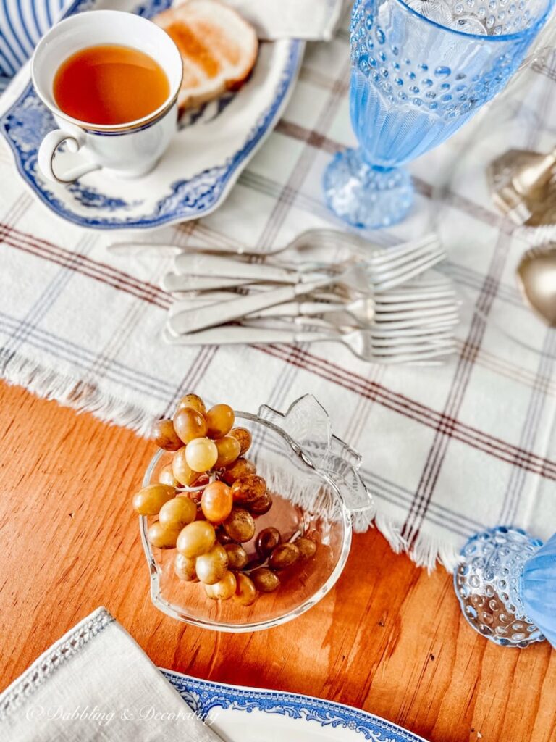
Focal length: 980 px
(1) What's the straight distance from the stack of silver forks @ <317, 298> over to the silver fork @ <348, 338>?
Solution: Straight line: 3 cm.
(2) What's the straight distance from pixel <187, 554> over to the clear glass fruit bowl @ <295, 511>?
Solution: Straight line: 10 cm.
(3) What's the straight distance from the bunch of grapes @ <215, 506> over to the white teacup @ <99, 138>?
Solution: Straight line: 24 cm.
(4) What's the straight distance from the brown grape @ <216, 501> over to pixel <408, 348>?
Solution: Straight line: 19 cm.
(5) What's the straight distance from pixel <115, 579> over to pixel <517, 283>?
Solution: Straight line: 33 cm.
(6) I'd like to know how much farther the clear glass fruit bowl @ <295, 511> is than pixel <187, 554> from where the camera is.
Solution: By about 8 cm.
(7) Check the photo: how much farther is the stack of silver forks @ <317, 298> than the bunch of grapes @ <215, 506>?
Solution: That's about 13 cm.
